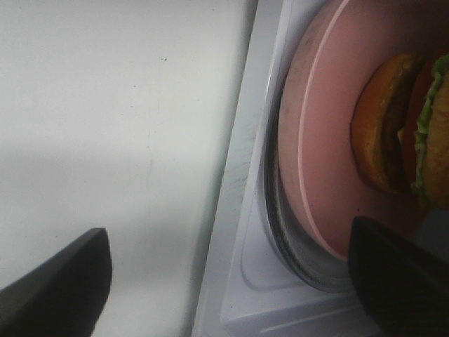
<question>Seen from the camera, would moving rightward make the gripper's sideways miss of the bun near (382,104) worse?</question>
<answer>no</answer>
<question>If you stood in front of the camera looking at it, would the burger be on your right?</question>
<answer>no</answer>
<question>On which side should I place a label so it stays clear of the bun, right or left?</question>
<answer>left</answer>
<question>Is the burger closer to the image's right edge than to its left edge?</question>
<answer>yes</answer>
